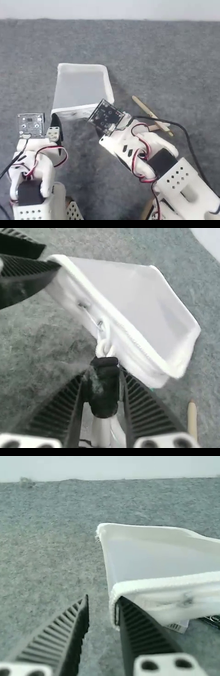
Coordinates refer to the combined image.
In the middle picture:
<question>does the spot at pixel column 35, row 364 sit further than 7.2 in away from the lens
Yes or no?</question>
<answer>Yes.</answer>
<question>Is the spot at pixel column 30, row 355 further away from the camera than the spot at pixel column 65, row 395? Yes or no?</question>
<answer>Yes.</answer>
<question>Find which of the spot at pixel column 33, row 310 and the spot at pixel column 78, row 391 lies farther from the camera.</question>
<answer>spot at pixel column 33, row 310</answer>
